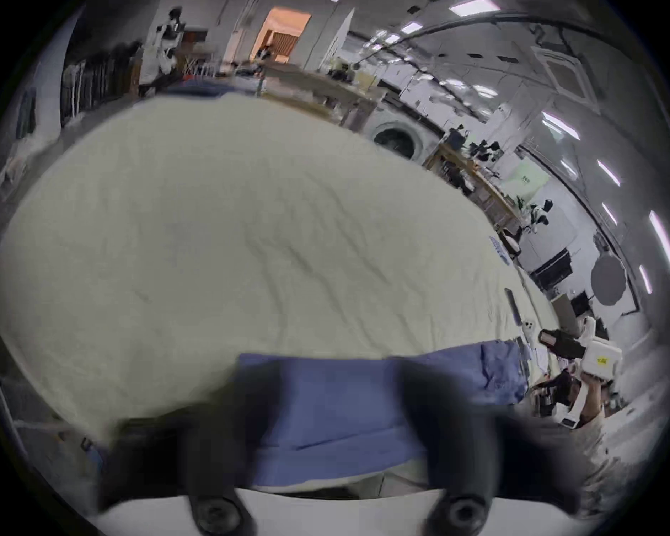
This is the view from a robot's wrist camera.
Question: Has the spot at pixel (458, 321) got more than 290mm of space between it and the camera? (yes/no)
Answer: yes

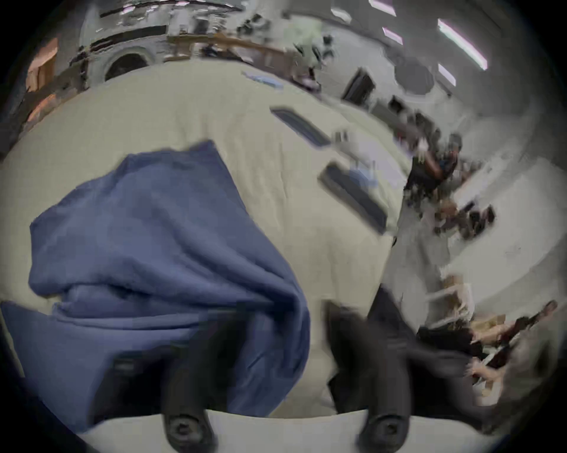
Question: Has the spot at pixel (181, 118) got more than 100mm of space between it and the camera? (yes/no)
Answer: yes

